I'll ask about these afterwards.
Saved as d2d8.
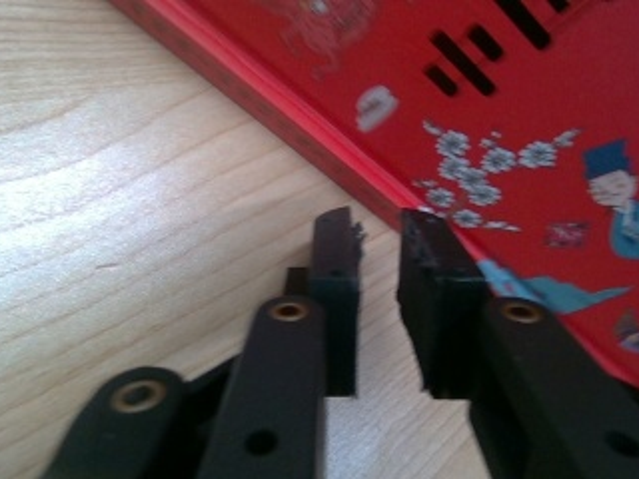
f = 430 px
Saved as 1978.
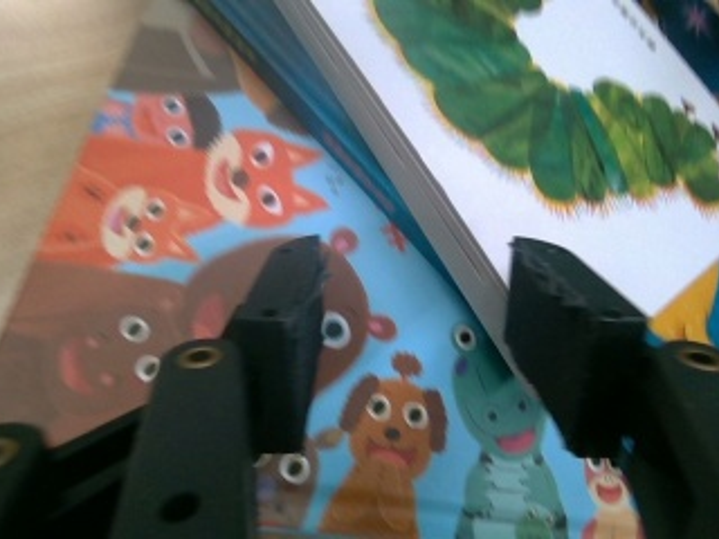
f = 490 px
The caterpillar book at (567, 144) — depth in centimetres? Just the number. 14.1
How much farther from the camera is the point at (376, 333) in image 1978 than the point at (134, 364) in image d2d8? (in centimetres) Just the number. 4.0
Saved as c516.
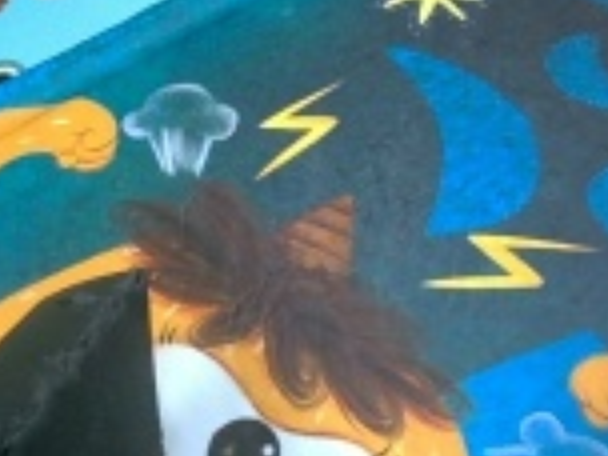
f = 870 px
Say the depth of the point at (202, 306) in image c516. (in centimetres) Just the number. 11.5
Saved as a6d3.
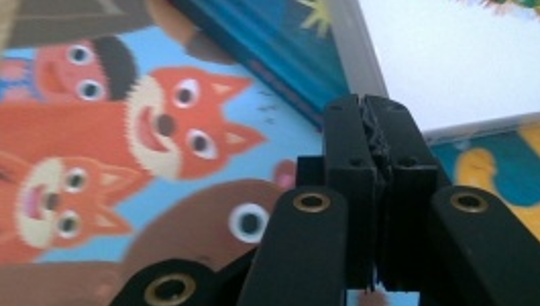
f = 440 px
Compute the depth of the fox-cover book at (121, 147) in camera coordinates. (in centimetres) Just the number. 10.6
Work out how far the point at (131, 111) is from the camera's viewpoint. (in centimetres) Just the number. 11.0
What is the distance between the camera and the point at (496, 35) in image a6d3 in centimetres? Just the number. 10.9
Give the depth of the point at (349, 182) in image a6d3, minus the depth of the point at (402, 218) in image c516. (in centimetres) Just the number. -4.5
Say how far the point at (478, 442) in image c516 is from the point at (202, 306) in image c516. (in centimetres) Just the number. 4.0
